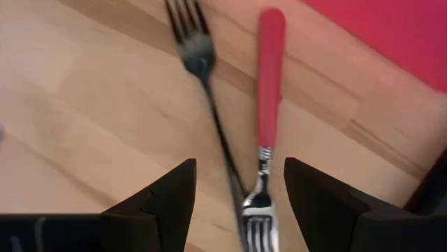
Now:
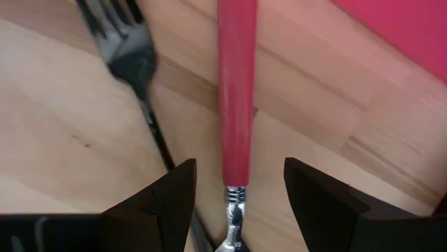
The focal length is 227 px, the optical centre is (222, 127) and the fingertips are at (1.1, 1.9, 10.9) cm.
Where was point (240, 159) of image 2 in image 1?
[270, 129]
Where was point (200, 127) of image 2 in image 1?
[243, 107]
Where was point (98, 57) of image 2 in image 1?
[178, 57]
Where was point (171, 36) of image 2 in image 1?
[227, 45]
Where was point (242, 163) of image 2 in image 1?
[271, 132]
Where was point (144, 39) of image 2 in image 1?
[208, 46]
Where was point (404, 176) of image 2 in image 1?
[395, 153]
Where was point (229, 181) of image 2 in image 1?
[261, 144]
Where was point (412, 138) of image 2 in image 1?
[401, 123]
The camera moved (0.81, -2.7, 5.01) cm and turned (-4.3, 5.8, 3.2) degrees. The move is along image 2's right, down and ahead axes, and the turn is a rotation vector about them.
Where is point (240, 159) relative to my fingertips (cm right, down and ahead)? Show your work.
Match in image 1: (270, 129)
Lens distortion: small
Without the rotation = (270, 129) rotated by (4.3, -5.8, -3.2) degrees = (246, 110)
Shift in y = 110 - 159 = -49 px
Pixels from centre = 110 - 127 = -17 px
Depth = (focal length · move down - pixels from centre · move ahead) / shift = (227 · (-2.7) - (-17) · 5.01) / (-49) = (-612.9 - (-85.17)) / (-49) = -527.73 / (-49) = 10.8 cm
Right of the camera = (x - centre x) · depth / focal length = (240 - 222) · 10.8 / 227 = 0.9 cm
Down from the camera = (y - centre y) · depth / focal length = (159 - 127) · 10.8 / 227 = 1.5 cm
From the fingertips = (right, down, depth) - fingertips = (0.9, 1.5, 10.8) - (1.1, 1.9, 10.9) = (-0.2, -0.4, -0.1) cm
Between the fingers? yes
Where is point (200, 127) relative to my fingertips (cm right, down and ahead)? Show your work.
Match in image 1: (243, 107)
Lens distortion: small
Without the rotation = (243, 107) rotated by (4.3, -5.8, -3.2) degrees = (218, 89)
Shift in y = 89 - 127 = -38 px
Pixels from centre = 89 - 127 = -38 px
Depth = (focal length · move down - pixels from centre · move ahead) / shift = (227 · (-2.7) - (-38) · 5.01) / (-38) = (-612.9 - (-190.38)) / (-38) = -422.52 / (-38) = 11.1 cm
Right of the camera = (x - centre x) · depth / focal length = (200 - 222) · 11.1 / 227 = -1.1 cm
Down from the camera = (y - centre y) · depth / focal length = (127 - 127) · 11.1 / 227 = 0.0 cm
From the fingertips = (right, down, depth) - fingertips = (-1.1, 0.0, 11.1) - (1.1, 1.9, 10.9) = (-2.2, -1.9, 0.2) cm
Between the fingers? maybe
